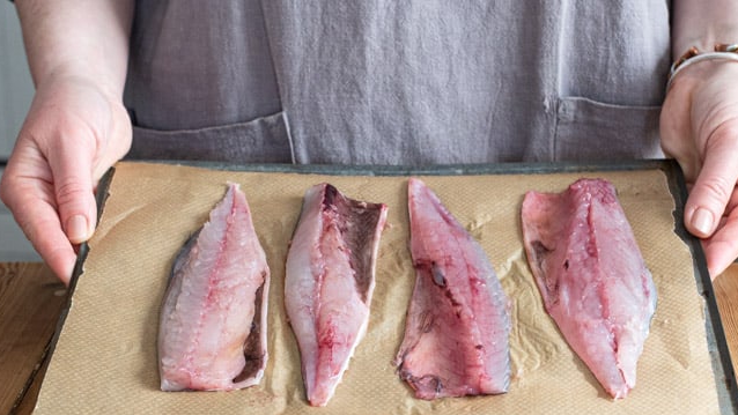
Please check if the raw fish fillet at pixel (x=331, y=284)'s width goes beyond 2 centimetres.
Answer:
Yes.
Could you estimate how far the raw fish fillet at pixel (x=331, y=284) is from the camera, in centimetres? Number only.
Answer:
90.0
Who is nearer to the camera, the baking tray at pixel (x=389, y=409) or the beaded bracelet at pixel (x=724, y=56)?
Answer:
baking tray
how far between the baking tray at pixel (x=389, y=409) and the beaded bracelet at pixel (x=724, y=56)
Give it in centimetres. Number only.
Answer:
34.5
